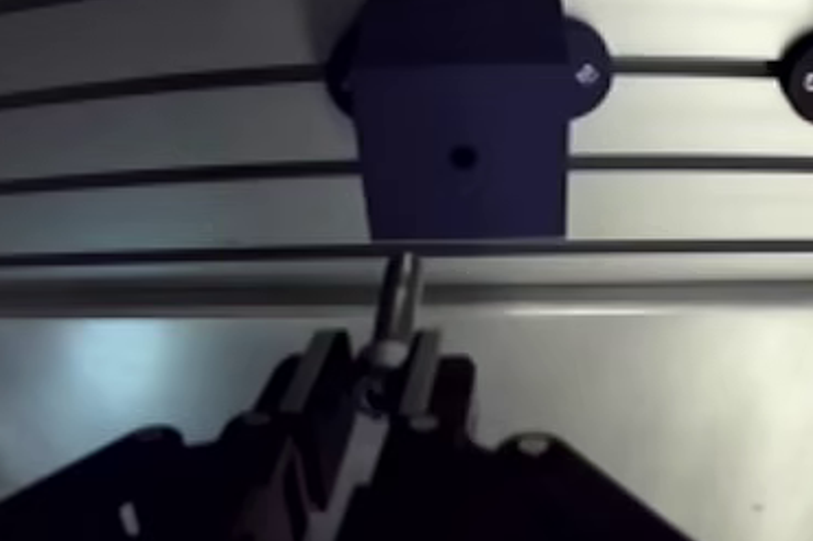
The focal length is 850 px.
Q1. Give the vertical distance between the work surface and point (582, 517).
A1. about 10.1 inches

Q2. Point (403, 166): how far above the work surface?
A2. about 2.7 inches

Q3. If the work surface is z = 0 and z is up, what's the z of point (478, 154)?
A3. about 2.7 inches

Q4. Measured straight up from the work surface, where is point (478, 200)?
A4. about 2.7 inches

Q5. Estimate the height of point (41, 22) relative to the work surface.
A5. about 0.0 inches

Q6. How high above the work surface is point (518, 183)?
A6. about 2.7 inches

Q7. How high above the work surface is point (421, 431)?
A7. about 9.3 inches

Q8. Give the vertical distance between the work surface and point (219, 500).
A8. about 10.1 inches

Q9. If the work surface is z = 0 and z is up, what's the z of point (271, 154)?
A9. about 0.0 inches

